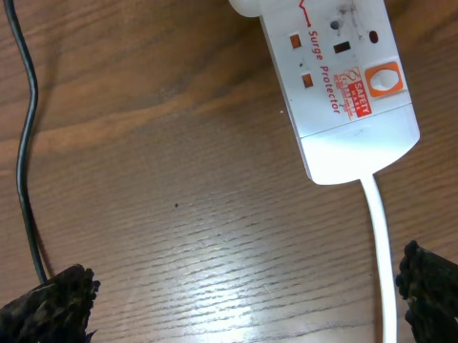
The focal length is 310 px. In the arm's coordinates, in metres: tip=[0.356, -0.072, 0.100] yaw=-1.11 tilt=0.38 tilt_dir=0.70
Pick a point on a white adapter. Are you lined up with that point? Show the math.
White adapter: at (330, 41)
Spot straight below the gripper: (250, 213)
Gap right in the image ~ 0.044 m
Gap up in the image ~ 0.099 m
Image right, in the arm's axes = (cos(yaw), sin(yaw)) = (cos(-1.11), sin(-1.11)) = (0.445, -0.896)
Image up, in the arm's axes = (-sin(yaw), cos(yaw)) = (0.896, 0.445)
Move = gap right * image right + gap up * image up = 0.044 * (0.445, -0.896) + 0.099 * (0.896, 0.445) = (0.108, 0.005) m
Target = tip + move = (0.356, -0.072) + (0.108, 0.005) = (0.464, -0.067) m
Distance to move = sqrt(0.108**2 + 0.005**2) = 0.108 m
Lined up (within 0.02 m)? 0.108 >= 0.02, so no
